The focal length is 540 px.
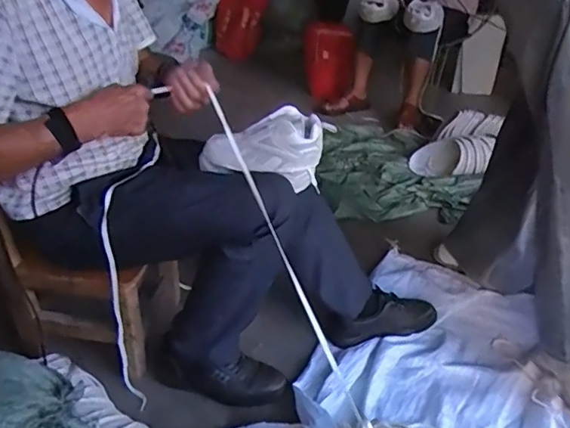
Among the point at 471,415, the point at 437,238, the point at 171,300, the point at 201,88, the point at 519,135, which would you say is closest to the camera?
the point at 201,88

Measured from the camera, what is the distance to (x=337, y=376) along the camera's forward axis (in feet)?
3.936

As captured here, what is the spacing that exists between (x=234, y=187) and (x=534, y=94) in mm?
587

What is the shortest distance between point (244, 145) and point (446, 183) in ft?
4.076

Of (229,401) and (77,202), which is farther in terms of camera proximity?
(229,401)

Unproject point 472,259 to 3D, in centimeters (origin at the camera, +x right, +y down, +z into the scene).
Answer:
(53.8, 13.1, 153.1)

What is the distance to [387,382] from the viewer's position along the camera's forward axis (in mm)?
1226

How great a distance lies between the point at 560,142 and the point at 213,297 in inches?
28.62

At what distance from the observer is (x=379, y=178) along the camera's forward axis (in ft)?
7.217

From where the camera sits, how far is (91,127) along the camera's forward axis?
99.8 cm

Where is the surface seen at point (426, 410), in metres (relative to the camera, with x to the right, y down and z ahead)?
(0.310, 0.428, 1.166)

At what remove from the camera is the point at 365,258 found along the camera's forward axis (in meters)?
2.018

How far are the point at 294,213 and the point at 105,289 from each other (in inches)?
19.80

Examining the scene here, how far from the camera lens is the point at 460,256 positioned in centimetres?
159.5

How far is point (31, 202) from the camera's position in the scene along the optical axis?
115.7cm

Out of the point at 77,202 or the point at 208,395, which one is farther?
the point at 208,395

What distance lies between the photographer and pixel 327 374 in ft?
3.980

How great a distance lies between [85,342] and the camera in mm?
1293

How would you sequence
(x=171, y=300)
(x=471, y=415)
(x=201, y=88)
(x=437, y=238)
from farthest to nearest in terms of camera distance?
(x=437, y=238)
(x=171, y=300)
(x=471, y=415)
(x=201, y=88)

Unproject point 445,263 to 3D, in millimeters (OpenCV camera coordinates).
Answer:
(500, 154, 1666)

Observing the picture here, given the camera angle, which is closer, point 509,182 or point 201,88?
point 201,88

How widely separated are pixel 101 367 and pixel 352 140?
6.093ft

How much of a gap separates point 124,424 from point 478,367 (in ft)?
2.622
